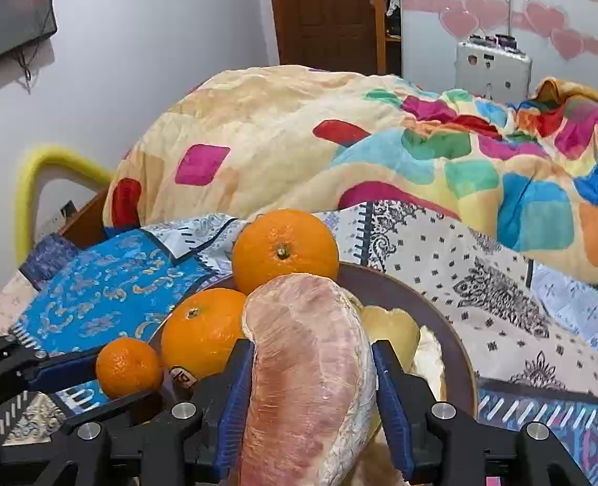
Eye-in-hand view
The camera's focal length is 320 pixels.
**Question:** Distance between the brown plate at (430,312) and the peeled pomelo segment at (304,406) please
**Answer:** 12.1 cm

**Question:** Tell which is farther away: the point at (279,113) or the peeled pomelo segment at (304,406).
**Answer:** the point at (279,113)

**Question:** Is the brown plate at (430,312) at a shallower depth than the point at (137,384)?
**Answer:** no

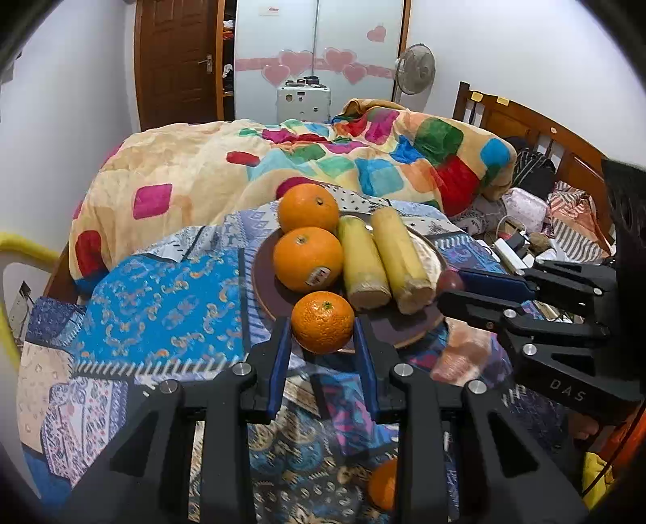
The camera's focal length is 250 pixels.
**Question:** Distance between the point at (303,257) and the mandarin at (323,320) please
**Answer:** 9.2 cm

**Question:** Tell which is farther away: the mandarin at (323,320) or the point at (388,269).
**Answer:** the point at (388,269)

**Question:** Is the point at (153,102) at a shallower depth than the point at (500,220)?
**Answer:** no

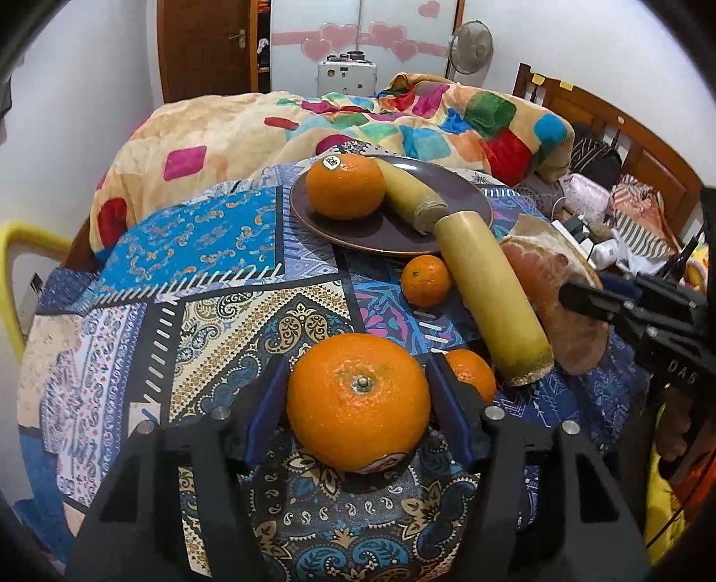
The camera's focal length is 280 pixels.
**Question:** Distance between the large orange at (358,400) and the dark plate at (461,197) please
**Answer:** 24.6 cm

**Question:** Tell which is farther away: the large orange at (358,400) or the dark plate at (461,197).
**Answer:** the dark plate

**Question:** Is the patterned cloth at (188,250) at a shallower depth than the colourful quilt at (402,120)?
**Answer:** yes

